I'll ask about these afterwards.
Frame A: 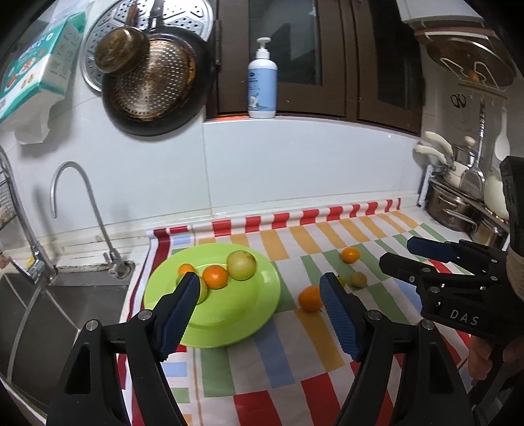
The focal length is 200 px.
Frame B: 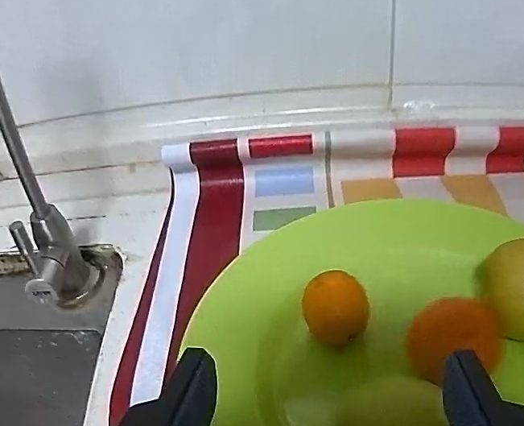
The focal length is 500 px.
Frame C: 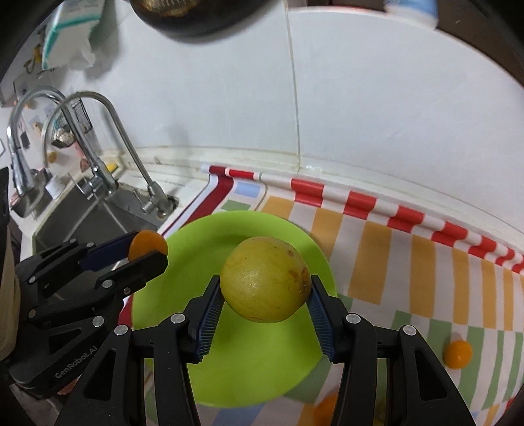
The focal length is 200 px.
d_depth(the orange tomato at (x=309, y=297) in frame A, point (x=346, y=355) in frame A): 6 centimeters.
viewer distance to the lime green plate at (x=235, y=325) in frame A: 25 centimeters.
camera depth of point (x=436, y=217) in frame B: 28 centimeters.
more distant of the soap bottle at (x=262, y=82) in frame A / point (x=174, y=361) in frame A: The soap bottle at (x=262, y=82) in frame A.
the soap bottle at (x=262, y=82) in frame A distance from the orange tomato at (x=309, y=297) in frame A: 40 centimeters.
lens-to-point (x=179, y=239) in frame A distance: 43 centimeters.
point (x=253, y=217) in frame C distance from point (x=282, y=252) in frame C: 15 centimeters.
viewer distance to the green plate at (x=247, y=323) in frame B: 23 centimeters.
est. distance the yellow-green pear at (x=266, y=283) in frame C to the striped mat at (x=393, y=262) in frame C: 19 centimeters.
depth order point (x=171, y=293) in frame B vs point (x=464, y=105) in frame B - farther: Point (x=464, y=105) in frame B.
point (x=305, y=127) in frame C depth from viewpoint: 21 centimeters.
